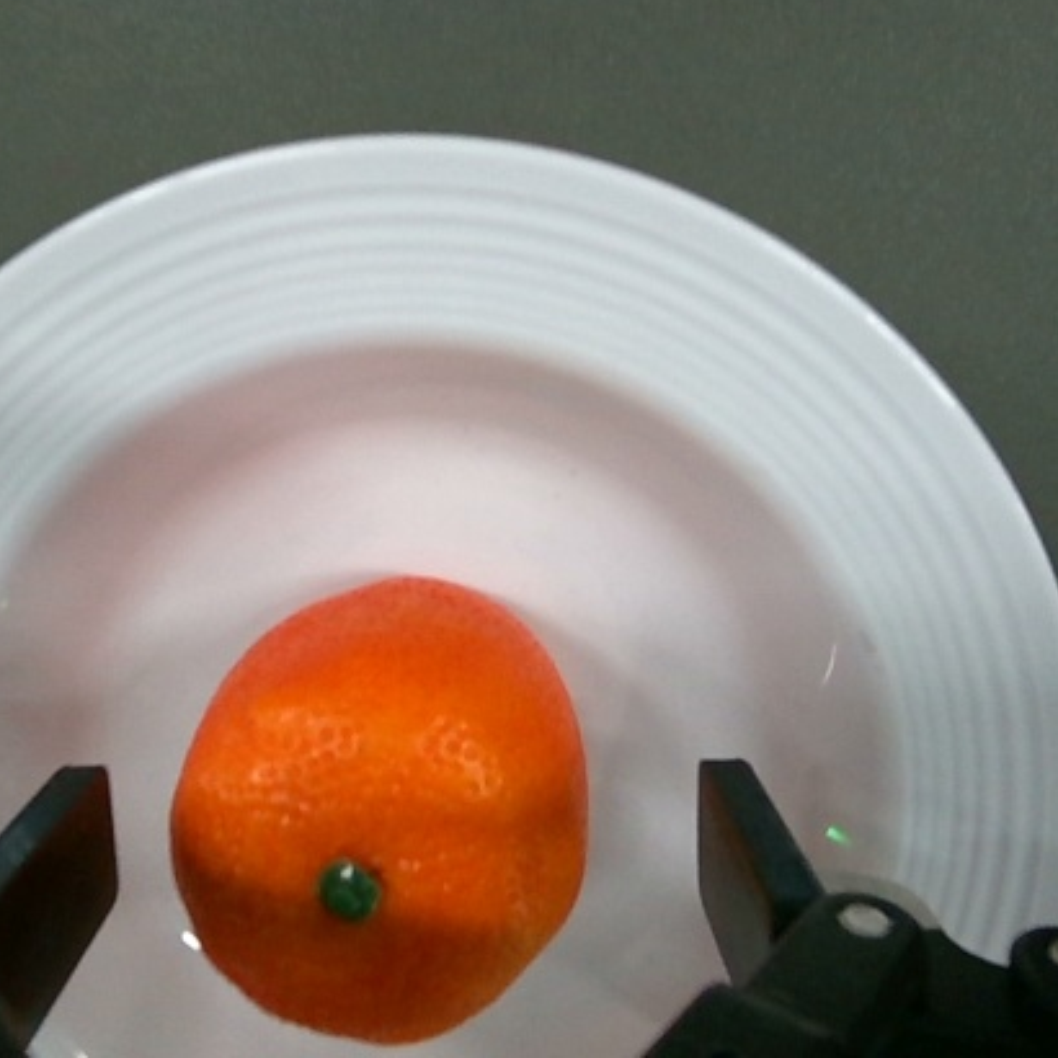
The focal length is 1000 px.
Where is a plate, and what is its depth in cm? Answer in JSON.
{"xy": [300, 372], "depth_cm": 16.6}
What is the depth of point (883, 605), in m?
0.16
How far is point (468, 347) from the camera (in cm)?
16.2
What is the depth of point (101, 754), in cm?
18.4
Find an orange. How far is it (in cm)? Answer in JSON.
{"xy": [380, 798], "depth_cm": 13.3}
